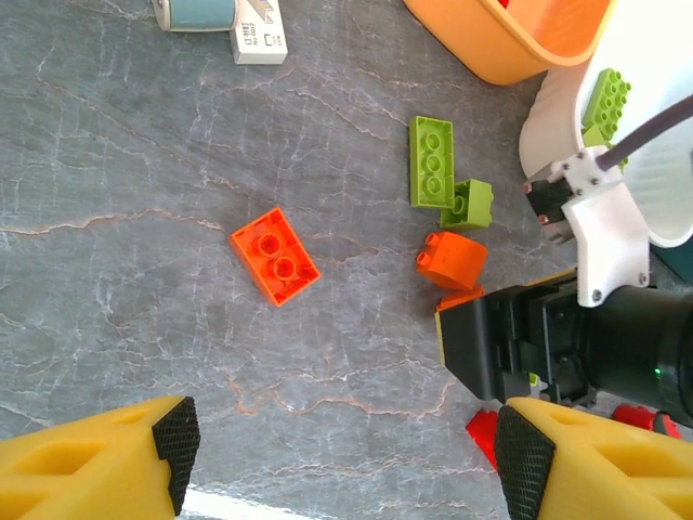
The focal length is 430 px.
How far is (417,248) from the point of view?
0.309 meters

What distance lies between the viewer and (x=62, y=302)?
0.216 m

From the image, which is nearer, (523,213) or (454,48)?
(454,48)

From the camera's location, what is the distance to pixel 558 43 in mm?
339

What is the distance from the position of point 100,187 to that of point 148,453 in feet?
0.643

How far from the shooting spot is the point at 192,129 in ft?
0.812

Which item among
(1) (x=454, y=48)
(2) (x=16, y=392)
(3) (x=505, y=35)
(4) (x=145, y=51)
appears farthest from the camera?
(1) (x=454, y=48)

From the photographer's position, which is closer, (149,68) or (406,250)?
(149,68)

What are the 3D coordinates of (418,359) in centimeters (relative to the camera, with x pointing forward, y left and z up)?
(30.4, -5.5, -7.0)

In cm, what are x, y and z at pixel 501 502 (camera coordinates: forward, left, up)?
(32.9, -12.5, -18.8)

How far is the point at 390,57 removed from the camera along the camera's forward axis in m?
0.307

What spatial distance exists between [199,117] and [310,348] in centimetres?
15.5

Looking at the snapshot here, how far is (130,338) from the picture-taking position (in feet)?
0.750

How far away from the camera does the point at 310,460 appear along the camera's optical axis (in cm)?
26.7

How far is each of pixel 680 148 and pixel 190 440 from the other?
1.562ft

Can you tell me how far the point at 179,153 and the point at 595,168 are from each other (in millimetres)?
216

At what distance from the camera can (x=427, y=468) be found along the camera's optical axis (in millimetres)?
303

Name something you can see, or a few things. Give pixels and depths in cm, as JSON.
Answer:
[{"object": "flat orange brick", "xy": [275, 256], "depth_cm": 24.3}, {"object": "small white box", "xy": [258, 30], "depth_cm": 25.1}]
